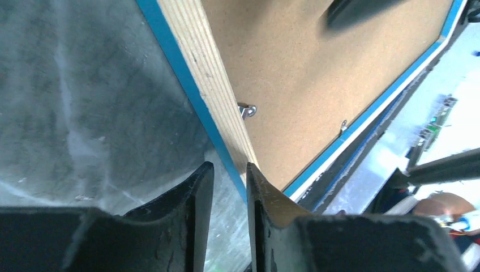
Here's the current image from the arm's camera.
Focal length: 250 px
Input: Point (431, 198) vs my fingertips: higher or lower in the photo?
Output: Lower.
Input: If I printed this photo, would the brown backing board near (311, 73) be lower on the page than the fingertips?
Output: No.
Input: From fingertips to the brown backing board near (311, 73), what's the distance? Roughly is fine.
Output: 9 centimetres.
